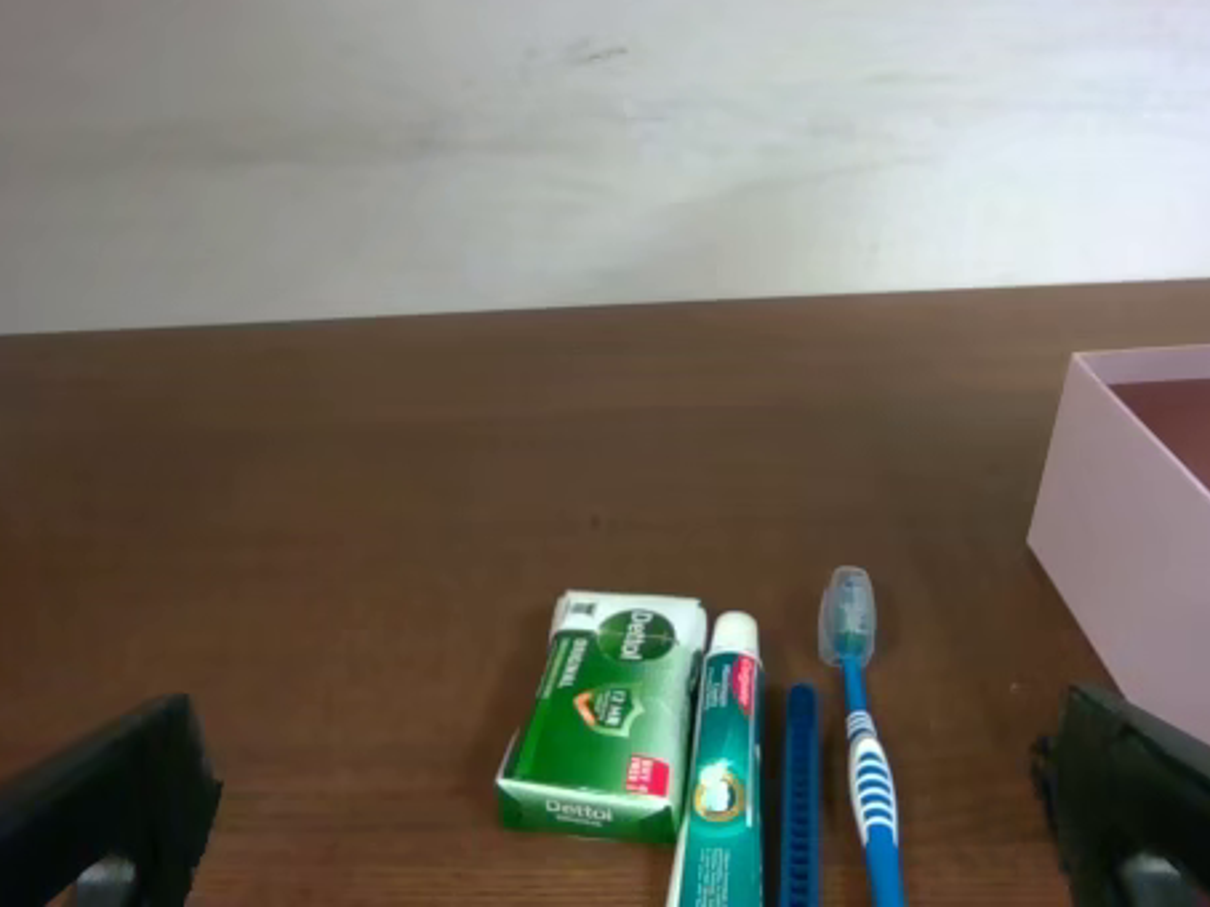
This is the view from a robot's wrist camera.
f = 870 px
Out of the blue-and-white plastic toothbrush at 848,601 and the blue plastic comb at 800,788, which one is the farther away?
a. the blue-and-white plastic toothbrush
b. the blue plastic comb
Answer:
a
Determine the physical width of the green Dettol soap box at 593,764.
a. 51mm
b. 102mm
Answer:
a
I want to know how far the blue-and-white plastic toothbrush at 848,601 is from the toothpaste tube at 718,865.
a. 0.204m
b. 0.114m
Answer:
b
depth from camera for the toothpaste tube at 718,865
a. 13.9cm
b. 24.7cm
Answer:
b
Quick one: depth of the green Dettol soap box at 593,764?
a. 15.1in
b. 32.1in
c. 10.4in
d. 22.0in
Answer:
c
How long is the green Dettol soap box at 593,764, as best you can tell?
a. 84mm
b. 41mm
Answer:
a
